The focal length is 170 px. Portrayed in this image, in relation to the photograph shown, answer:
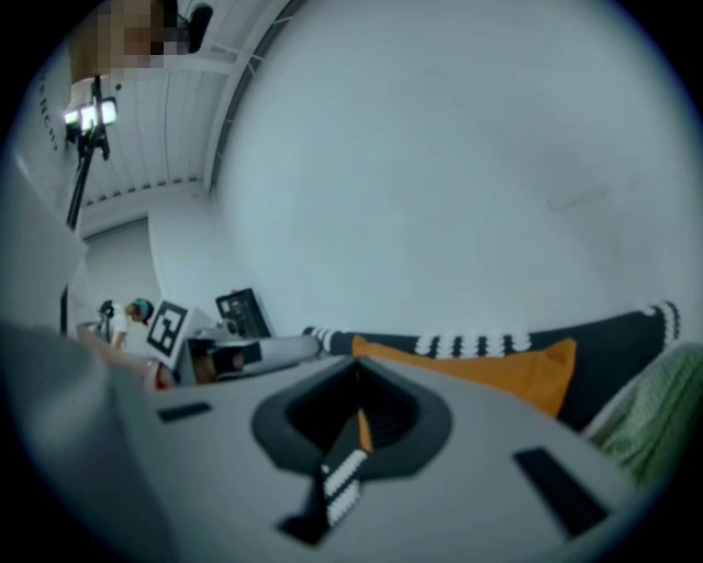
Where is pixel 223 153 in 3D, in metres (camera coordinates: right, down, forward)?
(-1.658, -1.532, 1.435)

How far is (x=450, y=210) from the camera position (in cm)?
35.3

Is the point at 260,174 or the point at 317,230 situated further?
the point at 260,174

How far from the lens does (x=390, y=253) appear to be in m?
0.495

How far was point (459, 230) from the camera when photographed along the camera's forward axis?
354 mm

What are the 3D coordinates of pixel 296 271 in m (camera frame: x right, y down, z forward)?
(-0.334, -0.027, 0.885)

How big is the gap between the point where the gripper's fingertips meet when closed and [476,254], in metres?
0.393

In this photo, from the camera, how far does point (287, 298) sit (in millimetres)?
1060

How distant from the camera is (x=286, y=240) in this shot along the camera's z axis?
2.862ft

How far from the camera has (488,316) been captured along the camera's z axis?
13.91 inches

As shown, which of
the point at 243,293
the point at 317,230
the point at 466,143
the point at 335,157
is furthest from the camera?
the point at 243,293

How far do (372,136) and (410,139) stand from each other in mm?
124

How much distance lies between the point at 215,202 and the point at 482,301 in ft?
10.481

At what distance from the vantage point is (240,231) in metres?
1.428

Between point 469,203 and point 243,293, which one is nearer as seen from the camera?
point 469,203

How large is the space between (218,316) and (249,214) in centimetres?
155.5

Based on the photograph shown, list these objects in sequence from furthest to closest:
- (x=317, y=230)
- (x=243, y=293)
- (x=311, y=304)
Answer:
(x=243, y=293)
(x=311, y=304)
(x=317, y=230)

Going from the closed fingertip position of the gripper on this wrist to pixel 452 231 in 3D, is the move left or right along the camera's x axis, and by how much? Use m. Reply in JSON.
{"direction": "right", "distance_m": 0.244}

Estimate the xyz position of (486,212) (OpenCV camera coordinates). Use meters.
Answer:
(0.295, -0.143, 0.304)

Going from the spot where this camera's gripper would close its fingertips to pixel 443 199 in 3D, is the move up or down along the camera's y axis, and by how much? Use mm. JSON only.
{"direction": "up", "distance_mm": 240}

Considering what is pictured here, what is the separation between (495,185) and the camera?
26.9 cm

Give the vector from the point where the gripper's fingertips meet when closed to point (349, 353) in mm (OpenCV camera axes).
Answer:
(-19, 269, 536)

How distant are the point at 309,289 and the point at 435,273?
2.082 feet

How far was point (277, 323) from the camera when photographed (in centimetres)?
134.8

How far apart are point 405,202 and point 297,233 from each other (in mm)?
568

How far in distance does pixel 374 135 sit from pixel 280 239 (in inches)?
29.04
